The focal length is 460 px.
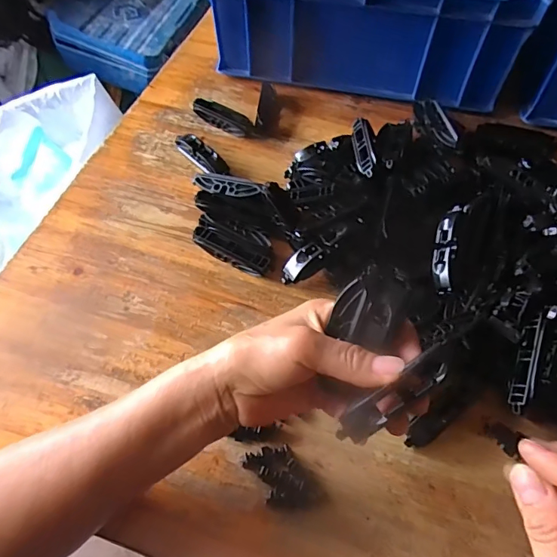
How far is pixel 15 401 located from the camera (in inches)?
13.44

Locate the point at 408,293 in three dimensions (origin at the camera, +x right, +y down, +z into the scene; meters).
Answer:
(0.105, 0.012, 0.369)

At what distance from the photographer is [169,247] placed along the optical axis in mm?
421

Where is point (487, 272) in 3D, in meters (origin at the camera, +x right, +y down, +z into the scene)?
(0.174, -0.005, 0.380)

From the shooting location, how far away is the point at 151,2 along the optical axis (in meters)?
1.258

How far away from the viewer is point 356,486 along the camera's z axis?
0.309 meters

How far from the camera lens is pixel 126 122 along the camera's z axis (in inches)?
20.34

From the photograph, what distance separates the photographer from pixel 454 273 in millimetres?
382

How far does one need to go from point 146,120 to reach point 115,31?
32.11 inches

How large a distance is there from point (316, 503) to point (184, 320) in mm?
171

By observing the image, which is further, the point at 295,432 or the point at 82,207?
the point at 82,207

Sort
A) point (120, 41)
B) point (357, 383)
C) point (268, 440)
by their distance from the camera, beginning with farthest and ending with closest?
point (120, 41), point (268, 440), point (357, 383)

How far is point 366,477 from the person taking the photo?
312mm

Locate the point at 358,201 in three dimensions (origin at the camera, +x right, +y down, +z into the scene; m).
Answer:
(0.071, -0.068, 0.405)

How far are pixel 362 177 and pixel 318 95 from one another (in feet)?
0.596

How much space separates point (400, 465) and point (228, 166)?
0.320 metres

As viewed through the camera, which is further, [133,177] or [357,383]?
[133,177]

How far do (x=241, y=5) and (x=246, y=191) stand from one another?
0.218 metres

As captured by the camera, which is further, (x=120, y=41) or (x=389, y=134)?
(x=120, y=41)

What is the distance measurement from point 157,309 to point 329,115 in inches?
11.96

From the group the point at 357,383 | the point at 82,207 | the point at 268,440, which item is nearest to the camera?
the point at 357,383

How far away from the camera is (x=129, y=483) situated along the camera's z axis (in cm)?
26.6

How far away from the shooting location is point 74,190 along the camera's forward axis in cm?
46.1
